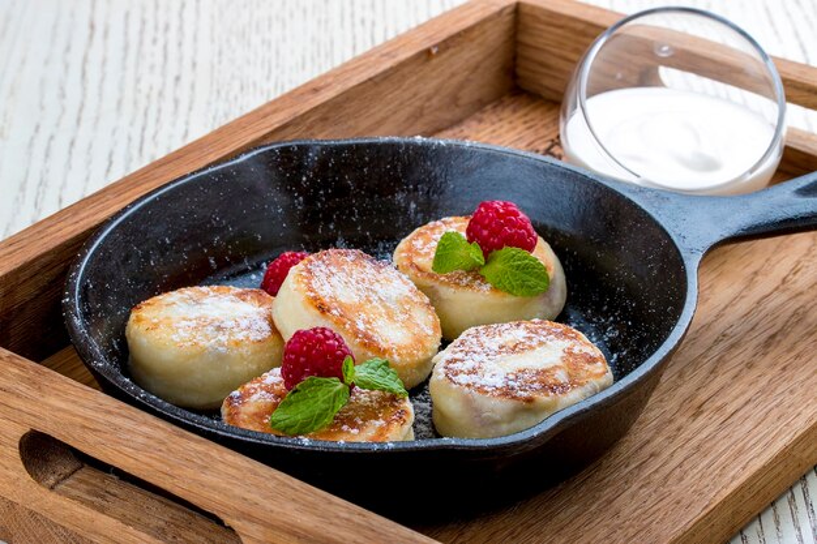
Q: Report the depth value at the cast iron skillet.
A: The estimated depth of the cast iron skillet from the camera is 64.6 centimeters.
Q: Would you say point column 179, row 191 or the black pan rim at pixel column 418, row 445 is farther from the camera?
A: Between point column 179, row 191 and the black pan rim at pixel column 418, row 445, the one lying at greater depth is point column 179, row 191.
Q: Measured from the camera, is point column 726, row 385 farther than the glass cup?
A: No
Q: Camera distance of the golden browned pancake at pixel column 345, row 423?
A: The z-distance from the camera to the golden browned pancake at pixel column 345, row 423 is 52.0 centimeters.
